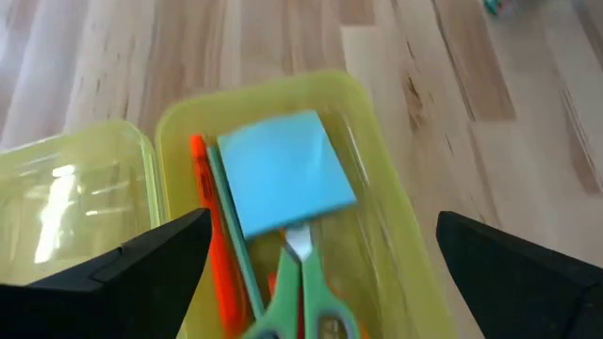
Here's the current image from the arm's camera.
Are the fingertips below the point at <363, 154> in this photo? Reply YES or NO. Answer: YES
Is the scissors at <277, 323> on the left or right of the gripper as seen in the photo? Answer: left
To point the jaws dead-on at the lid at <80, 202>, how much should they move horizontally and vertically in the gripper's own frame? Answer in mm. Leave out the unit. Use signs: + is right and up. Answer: [-167, -38]
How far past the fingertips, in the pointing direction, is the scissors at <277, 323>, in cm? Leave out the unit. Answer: 3.7
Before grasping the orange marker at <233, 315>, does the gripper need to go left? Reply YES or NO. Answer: YES
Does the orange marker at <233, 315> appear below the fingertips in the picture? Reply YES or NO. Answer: YES
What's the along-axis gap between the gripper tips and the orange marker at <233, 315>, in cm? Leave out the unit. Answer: 4.3
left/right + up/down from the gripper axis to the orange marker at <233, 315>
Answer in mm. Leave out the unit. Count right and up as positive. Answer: [-52, -85]
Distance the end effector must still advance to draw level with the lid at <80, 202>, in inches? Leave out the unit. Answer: 3.7
